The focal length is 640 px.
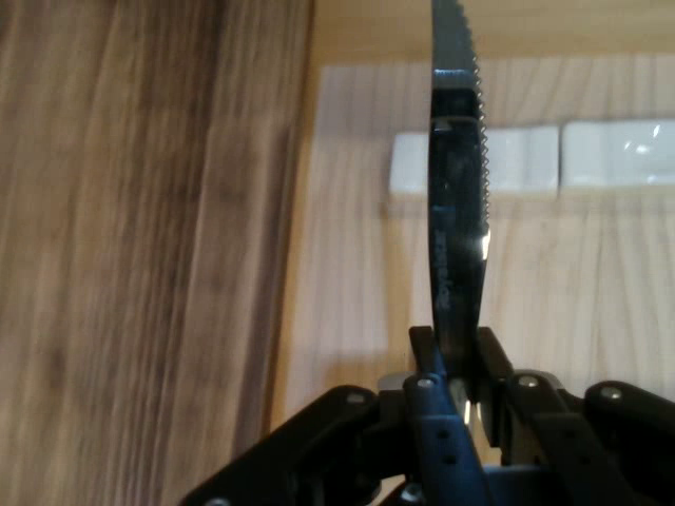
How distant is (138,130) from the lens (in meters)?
0.388

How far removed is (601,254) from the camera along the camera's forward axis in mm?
414

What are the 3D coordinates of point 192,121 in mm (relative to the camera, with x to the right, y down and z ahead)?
(-86, -77, 377)

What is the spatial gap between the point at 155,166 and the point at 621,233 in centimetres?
29.4

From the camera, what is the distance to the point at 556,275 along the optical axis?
1.374 feet

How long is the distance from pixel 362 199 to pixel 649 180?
18.7 centimetres

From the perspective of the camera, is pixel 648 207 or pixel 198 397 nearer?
pixel 198 397

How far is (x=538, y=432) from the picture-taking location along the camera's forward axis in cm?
10.9

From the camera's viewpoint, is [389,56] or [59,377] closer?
[59,377]

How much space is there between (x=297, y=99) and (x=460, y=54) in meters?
0.213

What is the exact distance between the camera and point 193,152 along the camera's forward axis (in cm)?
37.3

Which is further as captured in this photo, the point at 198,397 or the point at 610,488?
the point at 198,397

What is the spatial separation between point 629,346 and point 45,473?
35.2 cm

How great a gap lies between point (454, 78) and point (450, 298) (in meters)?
0.056

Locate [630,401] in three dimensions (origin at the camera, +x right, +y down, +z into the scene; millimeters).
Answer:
(59, 30, 131)

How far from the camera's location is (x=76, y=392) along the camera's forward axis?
0.365 meters

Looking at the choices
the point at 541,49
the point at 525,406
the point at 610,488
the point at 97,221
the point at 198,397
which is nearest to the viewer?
the point at 610,488

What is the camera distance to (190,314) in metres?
0.355

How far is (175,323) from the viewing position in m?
0.357

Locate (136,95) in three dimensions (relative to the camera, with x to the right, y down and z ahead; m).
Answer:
(-0.123, -0.096, 0.392)

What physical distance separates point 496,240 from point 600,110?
4.37 inches

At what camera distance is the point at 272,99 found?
1.194 ft

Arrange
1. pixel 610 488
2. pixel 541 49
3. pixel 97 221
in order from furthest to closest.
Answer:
pixel 541 49 > pixel 97 221 > pixel 610 488
